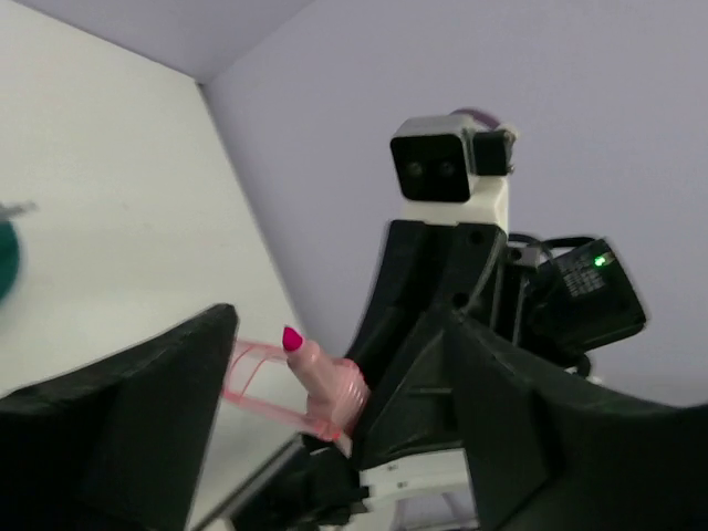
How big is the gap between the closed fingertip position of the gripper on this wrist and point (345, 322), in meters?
0.715

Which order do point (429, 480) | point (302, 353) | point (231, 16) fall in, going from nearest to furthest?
point (302, 353) < point (429, 480) < point (231, 16)

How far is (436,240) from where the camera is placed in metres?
0.219

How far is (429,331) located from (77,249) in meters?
0.472

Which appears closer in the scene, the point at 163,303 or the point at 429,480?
the point at 429,480

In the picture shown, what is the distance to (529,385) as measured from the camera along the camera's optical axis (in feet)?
0.268

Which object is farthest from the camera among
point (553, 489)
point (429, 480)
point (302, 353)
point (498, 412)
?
point (429, 480)

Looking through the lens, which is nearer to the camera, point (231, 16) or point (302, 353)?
point (302, 353)

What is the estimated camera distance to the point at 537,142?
697 mm

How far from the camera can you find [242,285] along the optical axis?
725 mm

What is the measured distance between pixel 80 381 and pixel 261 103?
883mm

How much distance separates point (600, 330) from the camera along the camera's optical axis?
249 mm

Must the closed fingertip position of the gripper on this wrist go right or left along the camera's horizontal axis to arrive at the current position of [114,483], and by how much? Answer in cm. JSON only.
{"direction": "left", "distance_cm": 3.7}

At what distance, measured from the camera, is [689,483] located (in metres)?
0.045

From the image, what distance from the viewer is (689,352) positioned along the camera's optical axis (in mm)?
639

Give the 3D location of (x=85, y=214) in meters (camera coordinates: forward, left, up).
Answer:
(0.521, 0.324, 0.067)

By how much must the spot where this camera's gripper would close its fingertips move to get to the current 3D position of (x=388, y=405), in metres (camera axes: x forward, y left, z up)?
(0.004, -0.018, -0.031)

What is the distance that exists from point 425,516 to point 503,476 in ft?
2.883

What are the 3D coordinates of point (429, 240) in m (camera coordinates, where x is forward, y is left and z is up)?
(0.217, -0.038, 0.014)

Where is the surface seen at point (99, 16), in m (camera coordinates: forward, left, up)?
(0.633, 0.376, 0.374)

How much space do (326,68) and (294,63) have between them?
0.232 ft

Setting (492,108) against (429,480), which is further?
(492,108)

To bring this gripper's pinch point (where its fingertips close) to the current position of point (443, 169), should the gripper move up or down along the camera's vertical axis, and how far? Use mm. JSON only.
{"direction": "up", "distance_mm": 69}

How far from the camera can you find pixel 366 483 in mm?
524

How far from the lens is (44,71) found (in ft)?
1.818

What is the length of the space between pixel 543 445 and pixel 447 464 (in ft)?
1.626

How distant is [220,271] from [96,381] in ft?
2.077
